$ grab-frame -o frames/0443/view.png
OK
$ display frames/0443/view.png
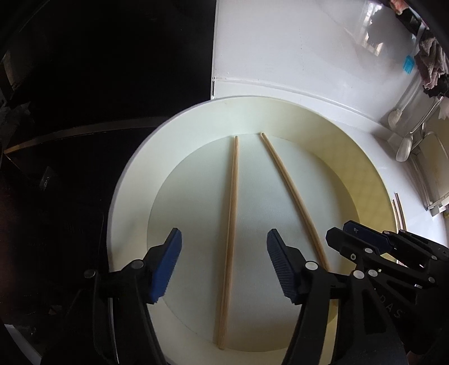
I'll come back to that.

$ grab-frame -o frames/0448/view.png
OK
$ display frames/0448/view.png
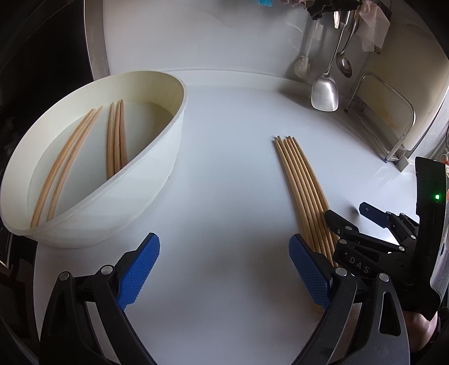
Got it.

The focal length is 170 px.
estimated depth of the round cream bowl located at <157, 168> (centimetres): 13
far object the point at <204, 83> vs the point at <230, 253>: point at <204, 83>
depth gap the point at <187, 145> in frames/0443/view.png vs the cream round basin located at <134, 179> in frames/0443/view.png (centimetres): 6
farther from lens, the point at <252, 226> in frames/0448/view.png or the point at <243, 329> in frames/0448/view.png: point at <252, 226> in frames/0448/view.png
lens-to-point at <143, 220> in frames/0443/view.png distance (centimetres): 15
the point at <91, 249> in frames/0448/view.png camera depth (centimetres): 13
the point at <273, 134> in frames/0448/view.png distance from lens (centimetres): 26
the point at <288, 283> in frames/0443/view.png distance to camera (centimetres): 7
